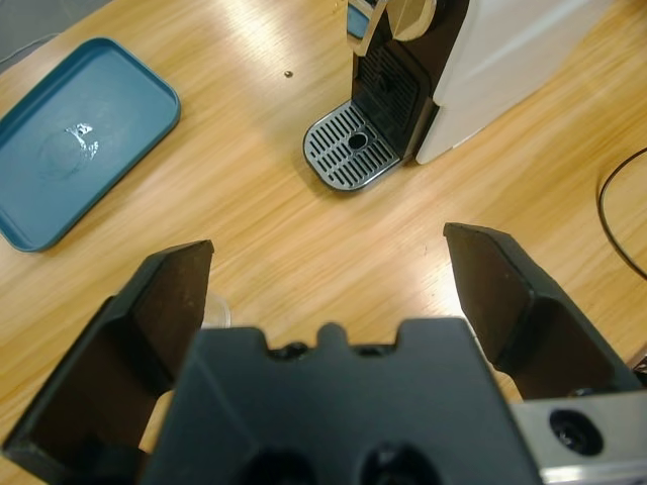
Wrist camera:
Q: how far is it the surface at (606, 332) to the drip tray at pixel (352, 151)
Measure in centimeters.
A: Approx. 30.0 cm.
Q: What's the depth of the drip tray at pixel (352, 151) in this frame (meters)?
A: Approx. 0.296 m.
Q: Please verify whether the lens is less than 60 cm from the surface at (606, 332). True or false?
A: True.
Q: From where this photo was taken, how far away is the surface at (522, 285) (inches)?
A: Approx. 3.1 in.
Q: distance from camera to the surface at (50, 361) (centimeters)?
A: Approx. 28.9 cm.
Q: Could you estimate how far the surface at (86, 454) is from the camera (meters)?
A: Approx. 0.060 m.
